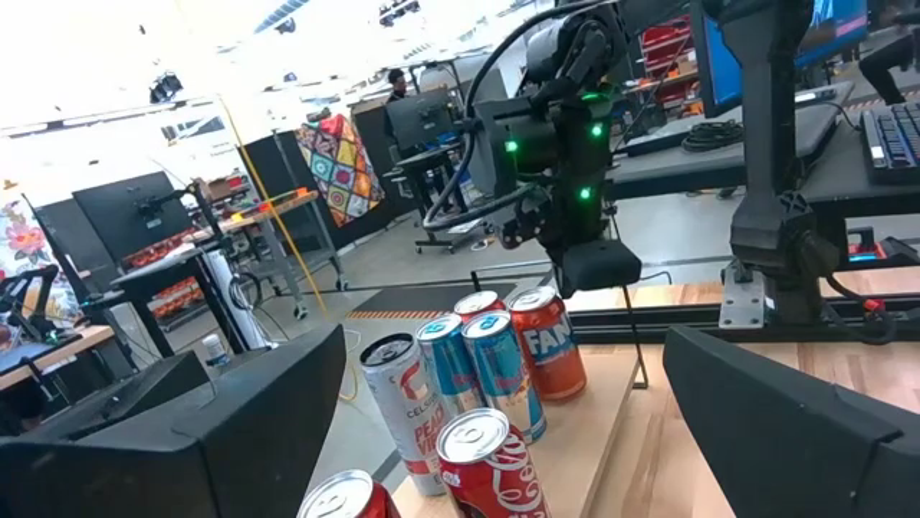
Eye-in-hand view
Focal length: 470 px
Q: Which is horizontally closer to the left edge of the image, the silver-topped can @ (394, 366) or the orange can @ (541, 323)?
A: the silver-topped can
Q: Is the claim 'the red cola can @ (486, 465) is nearer the camera than the orange can @ (541, 323)' false?
A: no
Q: To shift the view from the silver-topped can @ (394, 366) toward the orange can @ (541, 323), should the camera pan right or left?
A: right
Q: By the rule that equal-sized things look smaller with distance, which of two equal-sized objects at these positions would seem smallest, the red cola can @ (486, 465) or the orange can @ (541, 323)?
A: the orange can
Q: Which is safer from a crop that removes the bottom part of the photo, the orange can @ (541, 323) or the red cola can @ (486, 465)?
A: the orange can
